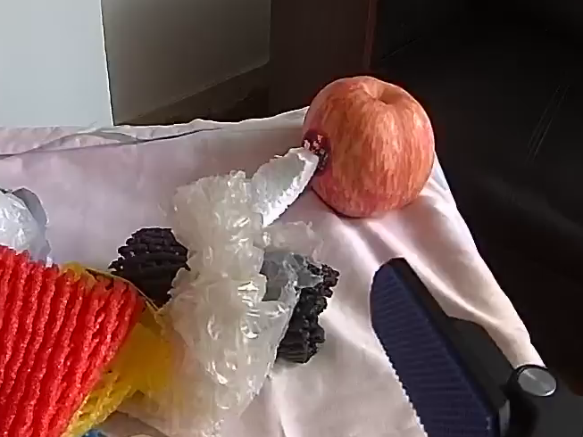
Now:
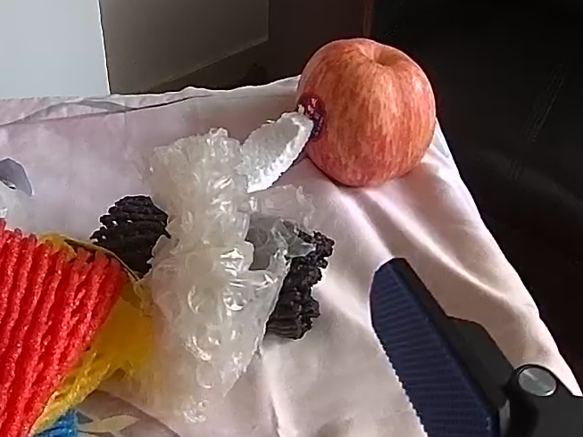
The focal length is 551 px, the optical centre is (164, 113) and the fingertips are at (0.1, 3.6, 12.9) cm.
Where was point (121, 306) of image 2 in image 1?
[140, 331]
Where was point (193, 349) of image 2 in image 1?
[212, 373]
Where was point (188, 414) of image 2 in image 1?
[205, 432]
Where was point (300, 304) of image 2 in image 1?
[308, 331]
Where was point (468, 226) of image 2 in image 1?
[465, 258]
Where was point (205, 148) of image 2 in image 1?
[226, 189]
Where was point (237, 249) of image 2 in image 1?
[252, 281]
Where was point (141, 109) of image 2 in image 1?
[153, 140]
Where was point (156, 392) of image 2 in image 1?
[175, 413]
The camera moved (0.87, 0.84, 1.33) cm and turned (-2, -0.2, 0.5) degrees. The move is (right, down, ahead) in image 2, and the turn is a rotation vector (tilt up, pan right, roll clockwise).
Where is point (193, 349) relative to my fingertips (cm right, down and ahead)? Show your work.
Match in image 1: (212, 373)
Lens distortion: too large to triangulate
Depth ≈ 16.7 cm
Right of the camera ≈ 0.9 cm
Down from the camera ≈ 7.7 cm
From the fingertips = (right, down, depth) − fingertips = (0.9, 7.7, 16.7) − (0.1, 3.6, 12.9) = (0.8, 4.1, 3.8) cm
Would closing now pinch that exact spot? no
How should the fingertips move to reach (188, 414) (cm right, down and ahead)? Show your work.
Match in image 1: (205, 432)
Lens distortion: too large to triangulate
Depth ≈ 16.9 cm
Right of the camera ≈ 0.8 cm
Down from the camera ≈ 10.3 cm
From the fingertips = (right, down, depth) − fingertips = (0.8, 10.3, 16.9) − (0.1, 3.6, 12.9) = (0.7, 6.7, 4.0) cm
Would closing now pinch that exact spot? no
